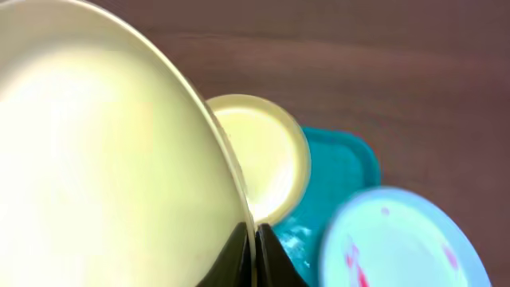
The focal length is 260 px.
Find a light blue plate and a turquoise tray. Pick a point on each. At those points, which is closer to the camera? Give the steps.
Light blue plate: at (398, 240), depth ≈ 29.0 cm
Turquoise tray: at (339, 163), depth ≈ 35.3 cm
Compare the depths: 29.0 < 35.3
Closer: light blue plate
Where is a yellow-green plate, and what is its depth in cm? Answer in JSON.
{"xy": [112, 160], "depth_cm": 13.1}
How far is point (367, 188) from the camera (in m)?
0.33
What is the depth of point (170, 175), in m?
0.12
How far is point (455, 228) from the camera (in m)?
0.29
